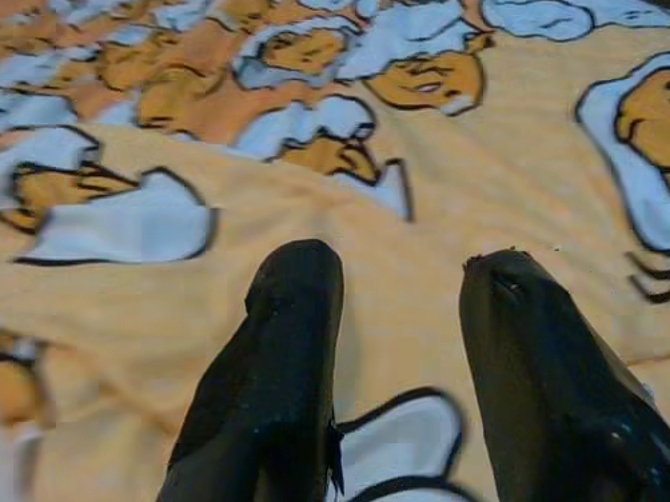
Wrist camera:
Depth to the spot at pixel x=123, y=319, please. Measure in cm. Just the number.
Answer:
31.6
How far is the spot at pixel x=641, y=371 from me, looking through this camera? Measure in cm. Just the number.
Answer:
28.8
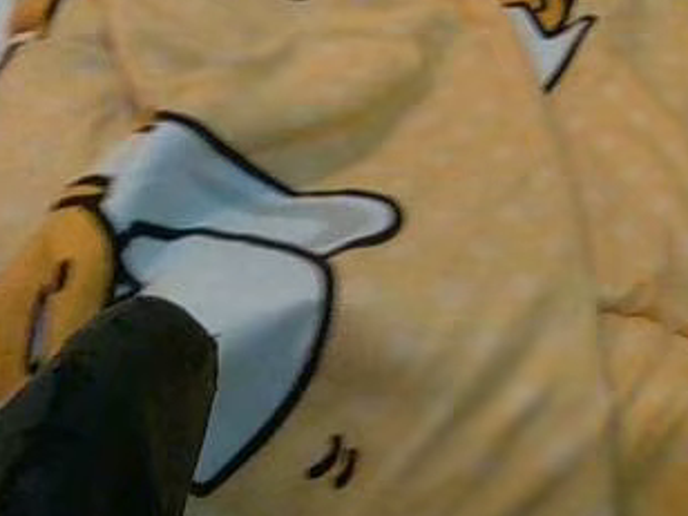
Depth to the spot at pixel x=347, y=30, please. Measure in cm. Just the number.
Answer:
47.8
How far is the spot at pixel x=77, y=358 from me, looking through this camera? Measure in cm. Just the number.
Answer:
8.3
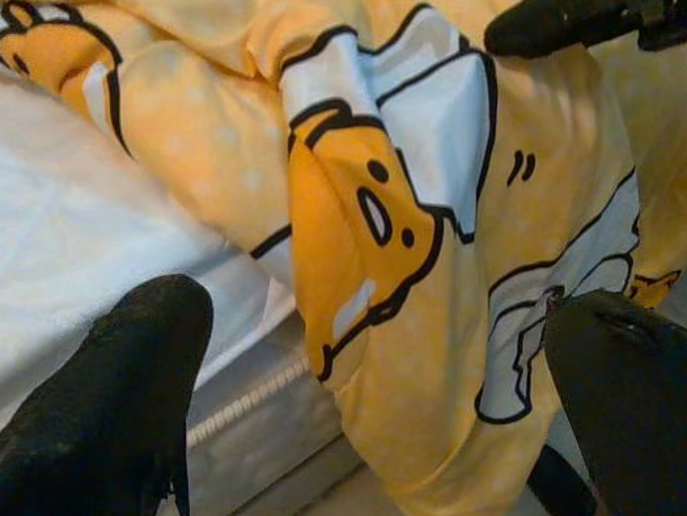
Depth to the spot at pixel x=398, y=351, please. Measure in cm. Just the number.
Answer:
31.2
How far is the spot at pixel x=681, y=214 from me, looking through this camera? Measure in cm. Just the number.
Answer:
51.9
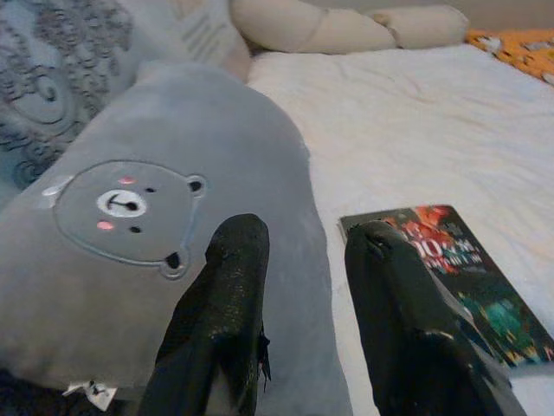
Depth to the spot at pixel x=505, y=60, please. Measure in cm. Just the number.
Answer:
98.2
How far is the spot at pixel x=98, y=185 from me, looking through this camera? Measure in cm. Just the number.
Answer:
20.7
